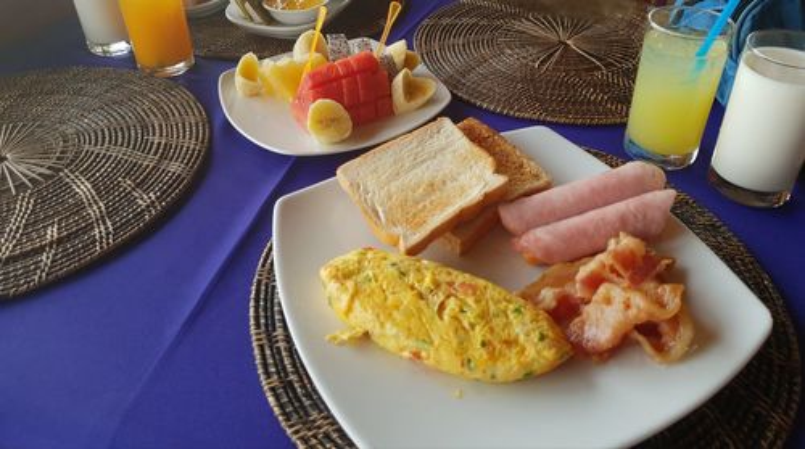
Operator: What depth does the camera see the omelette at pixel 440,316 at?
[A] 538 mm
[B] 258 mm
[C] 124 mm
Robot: A
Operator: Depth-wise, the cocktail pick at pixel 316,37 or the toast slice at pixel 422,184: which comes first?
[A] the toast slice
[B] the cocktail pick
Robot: A
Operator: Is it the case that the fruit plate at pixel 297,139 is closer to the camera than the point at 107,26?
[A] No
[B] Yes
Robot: B
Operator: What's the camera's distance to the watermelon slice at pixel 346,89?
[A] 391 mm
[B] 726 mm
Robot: B
